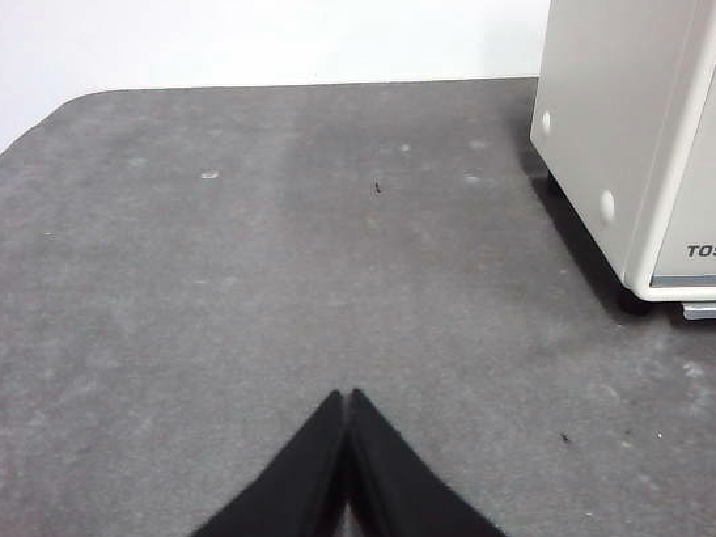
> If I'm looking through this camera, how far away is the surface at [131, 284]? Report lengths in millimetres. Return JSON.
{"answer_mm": 370}
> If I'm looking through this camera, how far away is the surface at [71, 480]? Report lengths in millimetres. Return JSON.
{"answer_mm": 252}
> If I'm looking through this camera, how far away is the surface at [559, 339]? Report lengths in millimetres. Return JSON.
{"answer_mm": 319}
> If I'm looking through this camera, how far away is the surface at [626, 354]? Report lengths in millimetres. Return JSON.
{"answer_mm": 309}
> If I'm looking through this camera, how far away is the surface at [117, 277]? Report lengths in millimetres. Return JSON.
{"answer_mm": 378}
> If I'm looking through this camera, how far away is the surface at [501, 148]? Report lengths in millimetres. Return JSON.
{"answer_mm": 536}
